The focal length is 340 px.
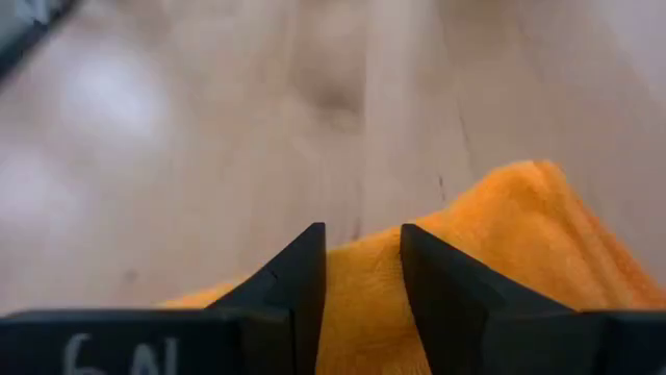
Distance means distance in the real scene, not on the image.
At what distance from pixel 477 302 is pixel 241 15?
10.03 inches

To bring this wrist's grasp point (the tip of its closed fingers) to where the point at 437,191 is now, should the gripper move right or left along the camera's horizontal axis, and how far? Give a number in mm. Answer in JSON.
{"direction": "right", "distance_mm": 37}

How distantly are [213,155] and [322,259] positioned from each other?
0.10 metres

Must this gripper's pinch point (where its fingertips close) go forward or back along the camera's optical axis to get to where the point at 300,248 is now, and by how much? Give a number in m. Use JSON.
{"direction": "back", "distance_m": 0.021}

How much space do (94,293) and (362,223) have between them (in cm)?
11.5

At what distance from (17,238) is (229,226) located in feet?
0.33

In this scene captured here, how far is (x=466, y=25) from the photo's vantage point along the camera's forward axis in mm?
221

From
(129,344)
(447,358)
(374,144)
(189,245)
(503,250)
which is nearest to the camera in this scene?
(129,344)

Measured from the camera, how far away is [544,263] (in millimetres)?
116

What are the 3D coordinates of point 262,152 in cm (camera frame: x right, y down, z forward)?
(-3.6, -1.9, 17.4)

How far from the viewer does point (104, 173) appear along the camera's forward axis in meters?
0.17

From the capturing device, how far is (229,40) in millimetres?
233

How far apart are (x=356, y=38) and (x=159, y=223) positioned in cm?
16.5

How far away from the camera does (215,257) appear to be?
14.2 centimetres

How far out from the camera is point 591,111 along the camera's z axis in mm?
174

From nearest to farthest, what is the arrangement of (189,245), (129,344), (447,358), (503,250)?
(129,344) → (447,358) → (503,250) → (189,245)

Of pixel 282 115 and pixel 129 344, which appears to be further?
pixel 282 115

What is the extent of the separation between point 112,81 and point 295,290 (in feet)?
0.73

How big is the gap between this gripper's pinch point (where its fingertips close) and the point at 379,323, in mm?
25

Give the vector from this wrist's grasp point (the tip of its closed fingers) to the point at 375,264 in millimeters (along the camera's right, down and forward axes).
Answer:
(4, 8, 9)

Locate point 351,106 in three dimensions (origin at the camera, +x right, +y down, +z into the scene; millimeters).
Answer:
(10, -46, 189)

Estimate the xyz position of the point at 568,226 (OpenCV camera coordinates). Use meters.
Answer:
(0.086, 0.014, 0.121)

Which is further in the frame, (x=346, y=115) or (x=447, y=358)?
(x=346, y=115)

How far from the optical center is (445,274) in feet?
0.24

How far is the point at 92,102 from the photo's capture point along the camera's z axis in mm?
210

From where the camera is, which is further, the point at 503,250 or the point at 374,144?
the point at 374,144

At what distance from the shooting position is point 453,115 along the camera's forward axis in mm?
180
